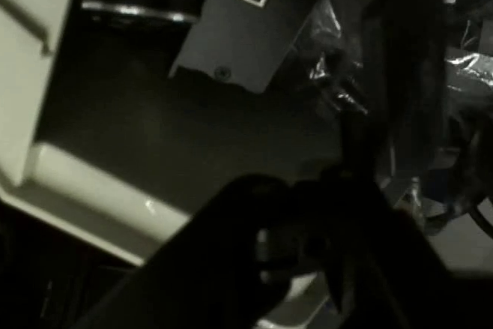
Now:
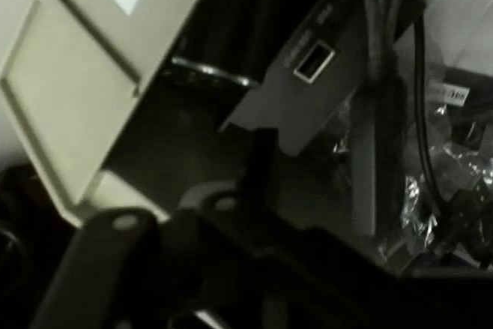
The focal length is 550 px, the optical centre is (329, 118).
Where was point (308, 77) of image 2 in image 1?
[257, 0]
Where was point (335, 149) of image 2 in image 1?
[311, 75]
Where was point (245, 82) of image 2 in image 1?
[178, 17]
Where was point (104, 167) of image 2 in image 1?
[37, 141]
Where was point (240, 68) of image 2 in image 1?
[169, 2]
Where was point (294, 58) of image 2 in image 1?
out of view
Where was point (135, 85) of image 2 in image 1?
[43, 42]
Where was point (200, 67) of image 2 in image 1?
[118, 8]
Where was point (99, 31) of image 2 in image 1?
out of view
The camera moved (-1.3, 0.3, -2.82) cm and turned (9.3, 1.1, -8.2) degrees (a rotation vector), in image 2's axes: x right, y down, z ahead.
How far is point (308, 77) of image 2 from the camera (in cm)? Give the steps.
Match in image 1: (257, 0)
Lens distortion: small
With the camera's turn undone = (257, 0) rotated by (-9.3, -1.1, 8.2) degrees = (259, 81)
Shift in x = 259 - 308 = -49 px
Pixels from centre = 259 - 329 = -70 px
Depth = (focal length * move right - pixels from centre * move ahead) / shift = (550 * (-1.3) - (-70) * (-2.82)) / (-49) = (-715 - 197.4) / (-49) = -912.4 / (-49) = 18.6 cm
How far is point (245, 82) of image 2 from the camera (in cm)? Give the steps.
Match in image 1: (178, 17)
Lens distortion: small
With the camera's turn undone = (178, 17) rotated by (-9.3, -1.1, 8.2) degrees = (179, 86)
Shift in x = 179 - 245 = -66 px
Pixels from centre = 179 - 329 = -150 px
Depth = (focal length * move right - pixels from centre * move ahead) / shift = (550 * (-1.3) - (-150) * (-2.82)) / (-66) = (-715 - 423) / (-66) = -1138 / (-66) = 17.2 cm
